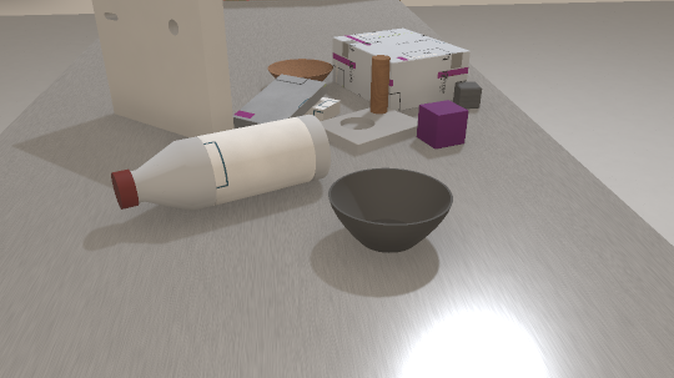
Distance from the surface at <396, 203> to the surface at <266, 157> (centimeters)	11.4 cm
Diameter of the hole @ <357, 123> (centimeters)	3.8 cm
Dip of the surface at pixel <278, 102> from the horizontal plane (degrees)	14 degrees
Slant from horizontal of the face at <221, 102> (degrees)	90 degrees
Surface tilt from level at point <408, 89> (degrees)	90 degrees
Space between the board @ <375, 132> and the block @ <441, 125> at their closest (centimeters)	0.5 cm
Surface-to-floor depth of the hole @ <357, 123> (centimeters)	0.6 cm
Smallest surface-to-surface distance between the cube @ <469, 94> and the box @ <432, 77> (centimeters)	0.5 cm
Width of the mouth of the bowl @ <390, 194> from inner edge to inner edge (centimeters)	8.9 cm
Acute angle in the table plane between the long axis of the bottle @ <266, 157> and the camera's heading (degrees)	59 degrees
